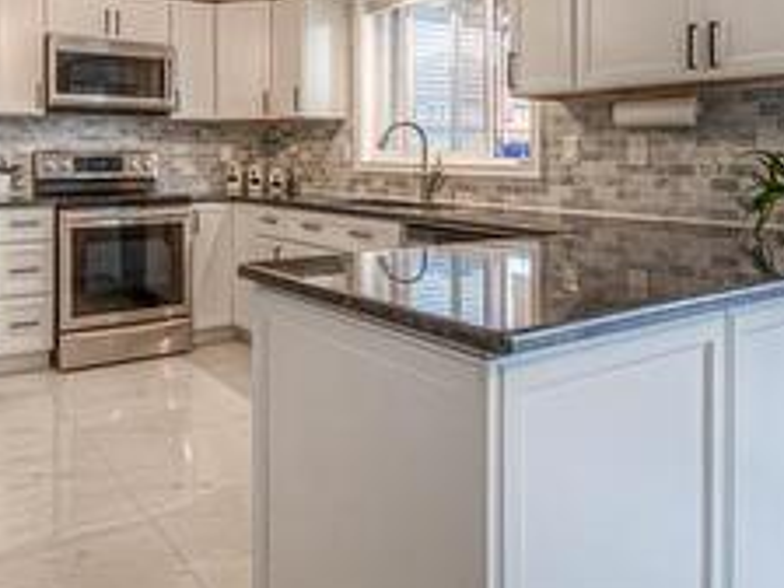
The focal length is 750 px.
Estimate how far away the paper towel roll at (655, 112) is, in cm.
263.1
